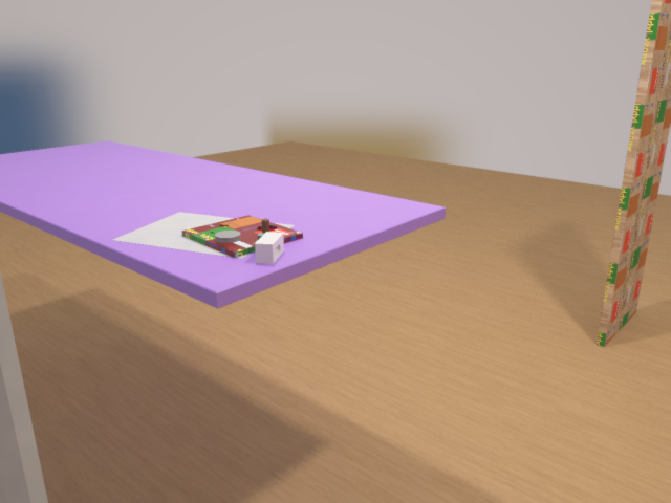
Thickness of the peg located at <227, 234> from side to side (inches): 1.9
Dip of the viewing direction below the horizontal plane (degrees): 19
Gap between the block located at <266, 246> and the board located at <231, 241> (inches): 0.3
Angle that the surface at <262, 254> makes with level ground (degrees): 90
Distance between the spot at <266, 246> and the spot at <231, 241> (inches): 4.5
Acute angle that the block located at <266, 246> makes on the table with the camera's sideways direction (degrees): 79
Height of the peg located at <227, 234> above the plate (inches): 0.4
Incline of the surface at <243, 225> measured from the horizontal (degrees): 1
